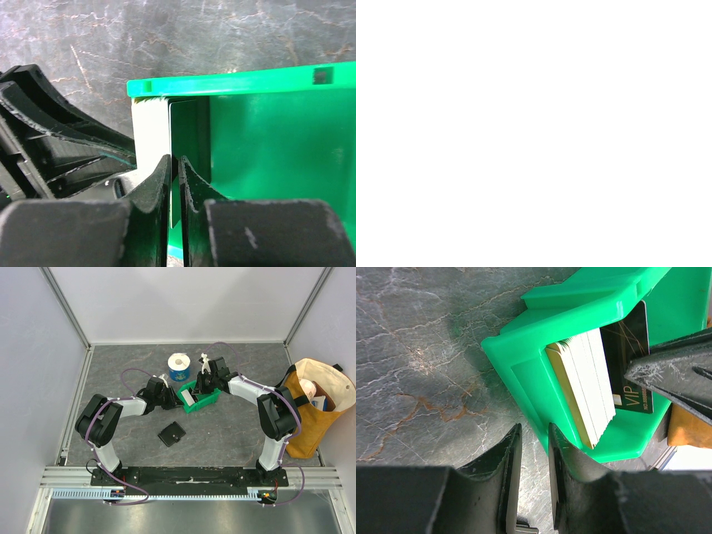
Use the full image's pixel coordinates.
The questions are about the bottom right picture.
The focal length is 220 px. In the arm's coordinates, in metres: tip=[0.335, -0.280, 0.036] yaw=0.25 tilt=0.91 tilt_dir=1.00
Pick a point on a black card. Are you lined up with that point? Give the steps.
Black card: pixel (631, 340)
Spot straight below the gripper: (534, 429)
Gap right in the image ≈ 0.046 m
Gap up in the image ≈ 0.059 m
Image right, in the arm's axes = (cos(yaw), sin(yaw)) = (cos(0.25), sin(0.25)) = (0.969, 0.247)
Image up, in the arm's axes = (-sin(yaw), cos(yaw)) = (-0.247, 0.969)
Move = gap right · image right + gap up · image up = 0.046 · (0.969, 0.247) + 0.059 · (-0.247, 0.969) = (0.030, 0.069) m
Goal = tip + move = (0.335, -0.280) + (0.030, 0.069) = (0.365, -0.211) m
Distance to move = √(0.030² + 0.069²) = 0.075 m
Lined up (within 0.02 m)? 0.075 ≥ 0.02, so no
